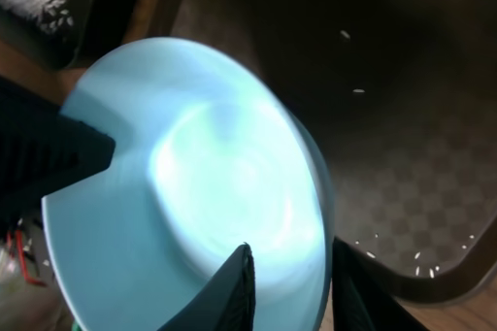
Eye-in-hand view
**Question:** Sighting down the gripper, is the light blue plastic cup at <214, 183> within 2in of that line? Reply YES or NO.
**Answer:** YES.

